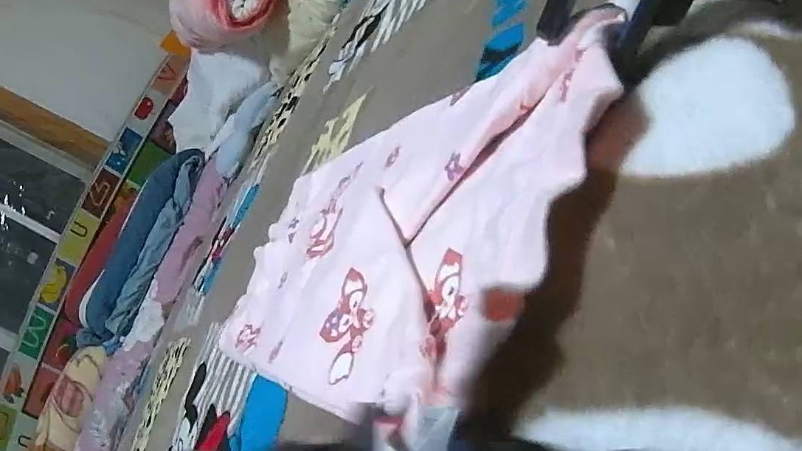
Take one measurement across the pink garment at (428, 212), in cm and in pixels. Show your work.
Real size ≈ 16.3 cm
Edges: (316, 405), (521, 54)
Size in pixels = √((521 - 316)² + (405 - 54)²) = 406 px
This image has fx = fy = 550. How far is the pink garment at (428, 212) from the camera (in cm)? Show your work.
Depth = focal length × real size / size in pixels = 550 × 16.3 / 406 = 22.1 cm
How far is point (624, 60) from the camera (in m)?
0.16
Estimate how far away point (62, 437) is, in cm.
119.7
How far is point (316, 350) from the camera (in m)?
0.24
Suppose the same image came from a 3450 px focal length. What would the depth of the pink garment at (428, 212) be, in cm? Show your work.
Depth = focal length × real size / size in pixels = 3450 × 16.3 / 406 = 138.5 cm
